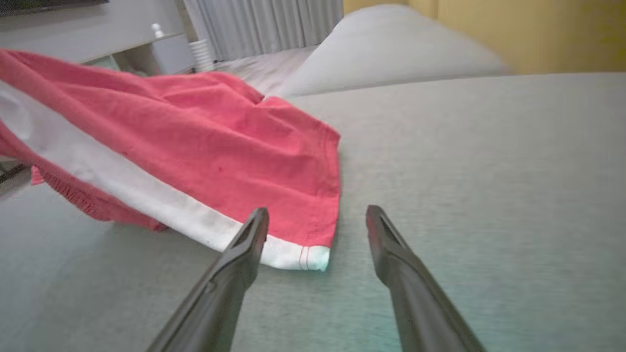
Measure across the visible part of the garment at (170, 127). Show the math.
Real size ≈ 14.5 cm
Edges: (145, 225), (185, 75)
Apparent size = √((185 - 145)² + (225 - 75)²) = 155 px
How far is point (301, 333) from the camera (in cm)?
13.5
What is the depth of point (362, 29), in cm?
102.3
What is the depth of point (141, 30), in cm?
248.2
